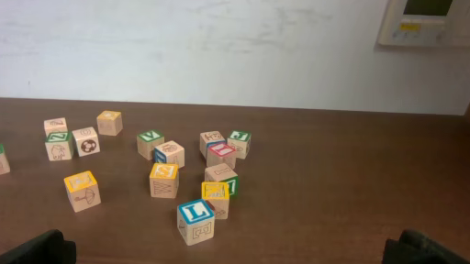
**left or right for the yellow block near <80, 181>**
left

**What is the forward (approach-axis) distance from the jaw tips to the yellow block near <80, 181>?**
8.5 inches

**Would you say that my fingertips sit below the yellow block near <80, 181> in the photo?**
yes

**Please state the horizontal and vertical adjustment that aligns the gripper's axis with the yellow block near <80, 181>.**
left 6.0 inches, then down 4.5 inches

